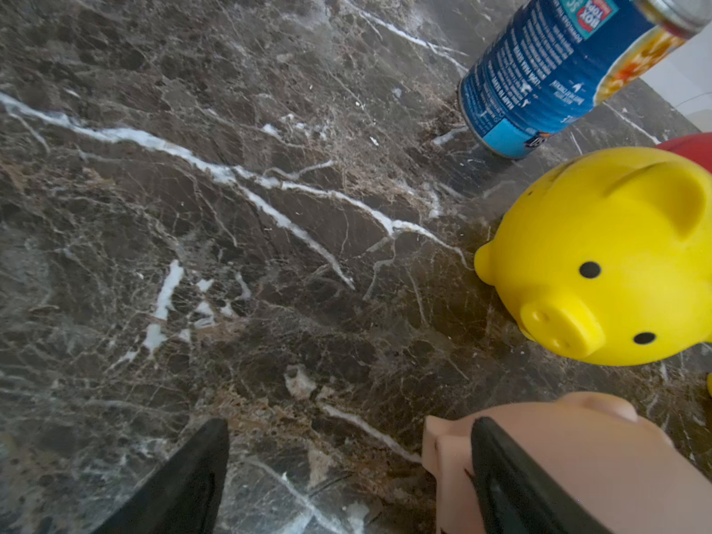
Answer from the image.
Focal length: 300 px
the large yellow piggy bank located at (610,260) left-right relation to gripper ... right
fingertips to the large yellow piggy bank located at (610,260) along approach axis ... 5.2 centimetres
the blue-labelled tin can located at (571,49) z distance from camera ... 17.3 centimetres
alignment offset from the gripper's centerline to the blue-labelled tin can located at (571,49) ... right by 13.0 centimetres / up by 11.5 centimetres
